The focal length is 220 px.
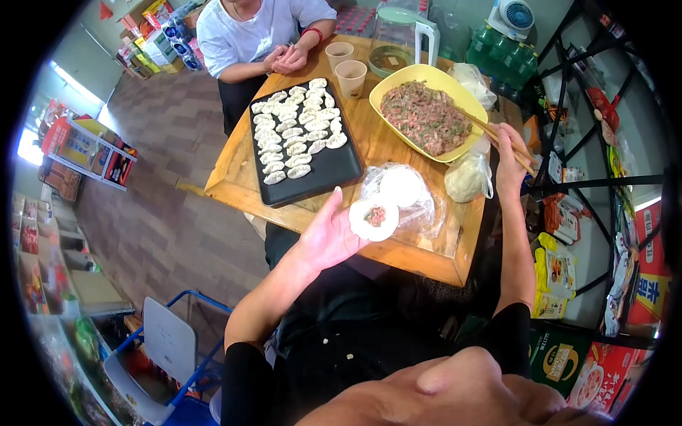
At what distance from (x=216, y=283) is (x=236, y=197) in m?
0.841

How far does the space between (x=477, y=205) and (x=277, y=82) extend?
63.6 centimetres

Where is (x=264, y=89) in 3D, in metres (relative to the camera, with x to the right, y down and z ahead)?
(-0.238, -0.375, 0.530)

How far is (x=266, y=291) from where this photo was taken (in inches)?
12.73

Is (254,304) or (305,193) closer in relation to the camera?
(254,304)

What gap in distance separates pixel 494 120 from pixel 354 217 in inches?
39.81

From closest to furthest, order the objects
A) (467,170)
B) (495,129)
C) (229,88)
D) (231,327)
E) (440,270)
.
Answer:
(495,129)
(231,327)
(467,170)
(440,270)
(229,88)

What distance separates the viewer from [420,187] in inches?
16.41

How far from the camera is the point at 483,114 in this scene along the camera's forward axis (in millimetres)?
384

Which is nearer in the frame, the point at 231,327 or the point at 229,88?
the point at 231,327

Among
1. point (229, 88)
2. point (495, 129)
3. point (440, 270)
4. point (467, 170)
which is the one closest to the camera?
point (495, 129)

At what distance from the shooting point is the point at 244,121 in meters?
0.503

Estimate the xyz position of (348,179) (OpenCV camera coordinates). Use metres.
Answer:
(0.005, -0.079, 0.456)

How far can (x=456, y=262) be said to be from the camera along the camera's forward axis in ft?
1.396

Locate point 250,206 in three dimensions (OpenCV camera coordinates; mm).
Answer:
(-218, -25, 464)

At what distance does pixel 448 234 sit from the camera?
43.7 cm

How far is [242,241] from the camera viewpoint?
1112 millimetres

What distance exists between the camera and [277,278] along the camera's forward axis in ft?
1.058

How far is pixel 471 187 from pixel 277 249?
16.98 inches

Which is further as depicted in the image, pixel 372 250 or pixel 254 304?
pixel 372 250

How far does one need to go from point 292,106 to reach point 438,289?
0.990m

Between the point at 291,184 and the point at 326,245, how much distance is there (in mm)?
198

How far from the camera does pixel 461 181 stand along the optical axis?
399 millimetres
